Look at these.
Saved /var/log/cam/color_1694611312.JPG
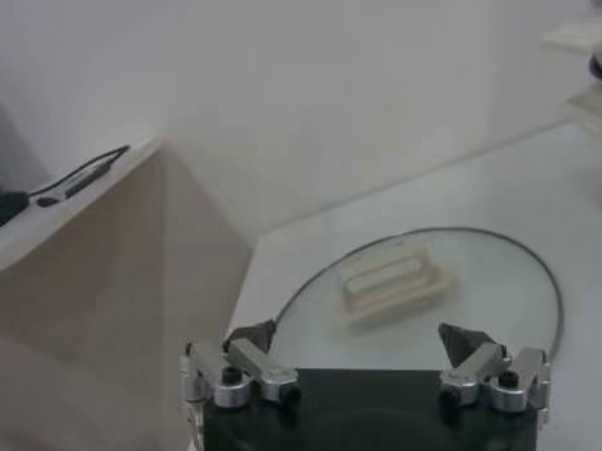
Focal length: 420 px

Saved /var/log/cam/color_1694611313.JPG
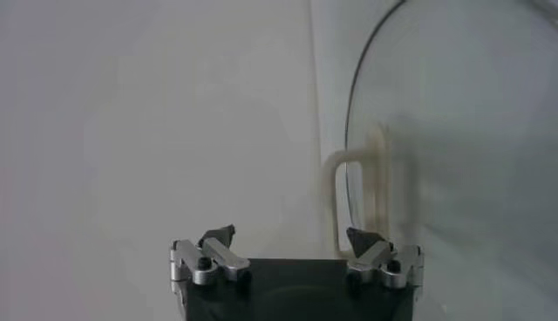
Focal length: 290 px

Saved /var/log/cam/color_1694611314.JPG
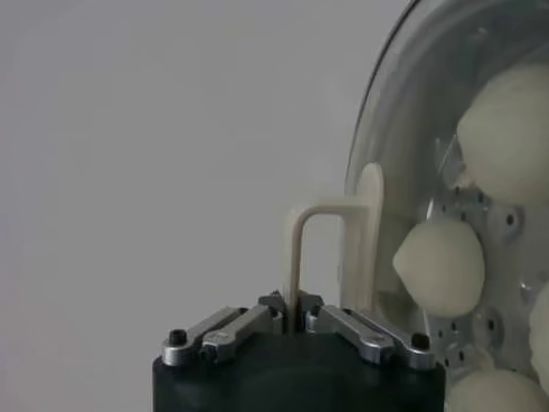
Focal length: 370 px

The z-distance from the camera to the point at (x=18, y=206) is 46 centimetres.
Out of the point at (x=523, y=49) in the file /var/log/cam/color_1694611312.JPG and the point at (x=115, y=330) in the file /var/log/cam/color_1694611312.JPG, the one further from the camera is the point at (x=115, y=330) in the file /var/log/cam/color_1694611312.JPG.
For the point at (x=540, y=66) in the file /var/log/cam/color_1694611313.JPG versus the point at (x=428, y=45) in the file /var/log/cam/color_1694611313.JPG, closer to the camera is the point at (x=540, y=66) in the file /var/log/cam/color_1694611313.JPG.
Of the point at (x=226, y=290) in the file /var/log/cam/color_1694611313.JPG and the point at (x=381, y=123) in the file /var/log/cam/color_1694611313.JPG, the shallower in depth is the point at (x=226, y=290) in the file /var/log/cam/color_1694611313.JPG.
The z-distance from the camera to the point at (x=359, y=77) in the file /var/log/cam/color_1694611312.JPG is 59 centimetres.
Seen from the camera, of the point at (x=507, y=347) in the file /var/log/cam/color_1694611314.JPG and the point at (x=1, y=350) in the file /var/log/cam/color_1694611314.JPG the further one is the point at (x=1, y=350) in the file /var/log/cam/color_1694611314.JPG.
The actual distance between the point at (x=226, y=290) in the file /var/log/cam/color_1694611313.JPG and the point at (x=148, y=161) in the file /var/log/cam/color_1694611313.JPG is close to 41 centimetres.
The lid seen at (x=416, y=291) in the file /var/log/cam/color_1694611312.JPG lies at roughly 37 centimetres from the camera.
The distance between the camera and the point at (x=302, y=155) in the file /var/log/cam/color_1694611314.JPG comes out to 48 centimetres.
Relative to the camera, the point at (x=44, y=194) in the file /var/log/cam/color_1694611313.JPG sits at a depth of 49 centimetres.
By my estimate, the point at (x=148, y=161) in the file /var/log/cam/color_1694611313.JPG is 49 centimetres from the camera.
